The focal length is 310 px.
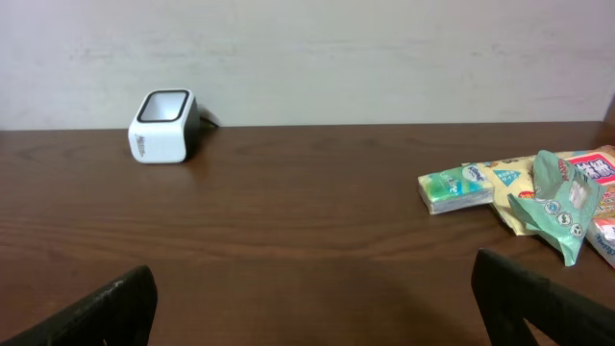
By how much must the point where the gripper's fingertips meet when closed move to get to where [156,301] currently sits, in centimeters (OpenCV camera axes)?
(-4.4, 0.3, -0.4)

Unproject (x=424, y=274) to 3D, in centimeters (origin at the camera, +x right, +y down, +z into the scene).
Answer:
(11.6, 10.0, 30.1)

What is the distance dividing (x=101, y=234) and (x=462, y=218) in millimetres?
427

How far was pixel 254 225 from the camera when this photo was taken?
36.9cm

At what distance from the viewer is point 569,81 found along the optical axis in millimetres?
562

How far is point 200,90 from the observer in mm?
583

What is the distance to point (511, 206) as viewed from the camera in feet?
1.128

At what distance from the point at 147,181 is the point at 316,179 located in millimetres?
249

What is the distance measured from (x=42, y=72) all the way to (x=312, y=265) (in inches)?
24.88

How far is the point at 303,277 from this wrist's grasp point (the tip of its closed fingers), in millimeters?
219

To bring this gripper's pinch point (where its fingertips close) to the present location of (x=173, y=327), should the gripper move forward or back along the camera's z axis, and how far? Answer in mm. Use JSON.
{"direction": "forward", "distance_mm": 167}

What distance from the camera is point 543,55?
541 millimetres

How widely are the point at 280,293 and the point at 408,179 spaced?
10.04 inches

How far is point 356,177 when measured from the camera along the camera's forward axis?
0.452 metres

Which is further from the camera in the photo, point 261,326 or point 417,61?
point 417,61

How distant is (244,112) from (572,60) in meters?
0.596

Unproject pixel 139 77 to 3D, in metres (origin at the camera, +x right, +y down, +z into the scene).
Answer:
(-0.306, -0.175, 0.574)

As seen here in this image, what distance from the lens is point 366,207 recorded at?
394mm

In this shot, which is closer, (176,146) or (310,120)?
(176,146)

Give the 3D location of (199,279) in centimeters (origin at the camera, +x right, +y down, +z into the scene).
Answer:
(-10.3, 10.5, 30.4)

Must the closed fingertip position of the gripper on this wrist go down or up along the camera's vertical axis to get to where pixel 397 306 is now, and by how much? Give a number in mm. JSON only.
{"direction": "down", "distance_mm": 83}

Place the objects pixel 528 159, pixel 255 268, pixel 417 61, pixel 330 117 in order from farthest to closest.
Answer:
pixel 330 117 > pixel 417 61 > pixel 528 159 > pixel 255 268

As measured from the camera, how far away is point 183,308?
0.907ft

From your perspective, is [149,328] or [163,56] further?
[163,56]

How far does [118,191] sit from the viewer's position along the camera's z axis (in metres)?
0.436

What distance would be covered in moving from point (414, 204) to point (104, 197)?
0.416 meters

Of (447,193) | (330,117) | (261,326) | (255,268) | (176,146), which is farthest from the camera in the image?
(330,117)
